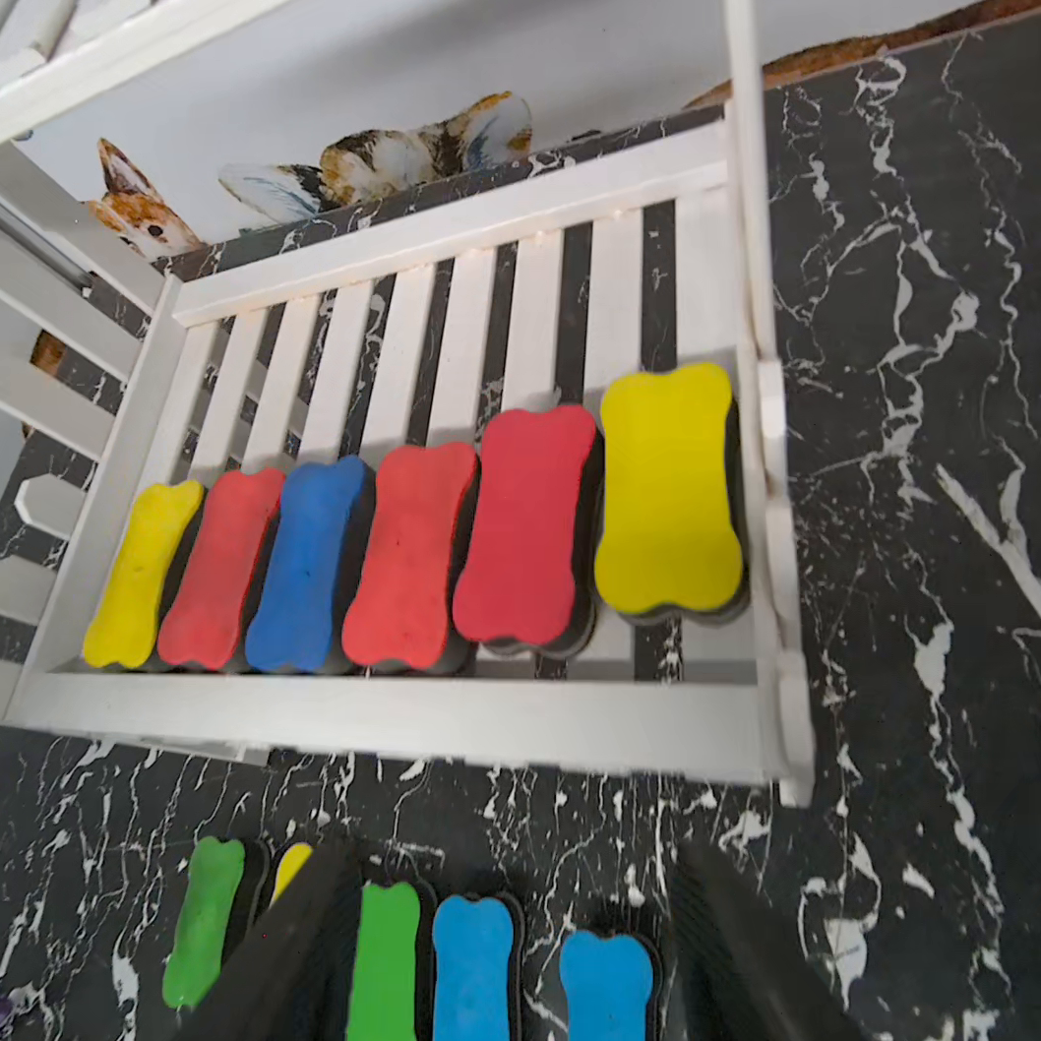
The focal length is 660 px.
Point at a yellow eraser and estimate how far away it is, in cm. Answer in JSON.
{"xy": [673, 547], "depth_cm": 17.8}
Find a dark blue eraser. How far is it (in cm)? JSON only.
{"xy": [325, 519], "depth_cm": 22.8}
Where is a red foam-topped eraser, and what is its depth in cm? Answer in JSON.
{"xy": [201, 633], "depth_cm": 23.2}
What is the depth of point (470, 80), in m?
0.498
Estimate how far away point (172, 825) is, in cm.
39.5
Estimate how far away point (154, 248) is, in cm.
70.6
